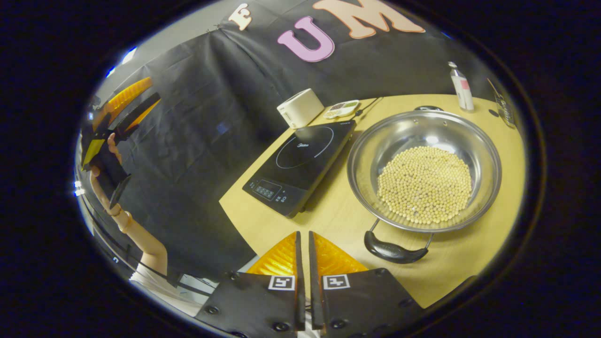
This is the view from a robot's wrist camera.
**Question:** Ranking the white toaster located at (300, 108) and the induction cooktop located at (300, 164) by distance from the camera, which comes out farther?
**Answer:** The white toaster

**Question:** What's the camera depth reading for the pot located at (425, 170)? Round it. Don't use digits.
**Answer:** Twenty centimetres

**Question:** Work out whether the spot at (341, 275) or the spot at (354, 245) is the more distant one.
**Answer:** The spot at (354, 245)

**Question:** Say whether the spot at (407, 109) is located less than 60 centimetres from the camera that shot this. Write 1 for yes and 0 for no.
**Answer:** 1

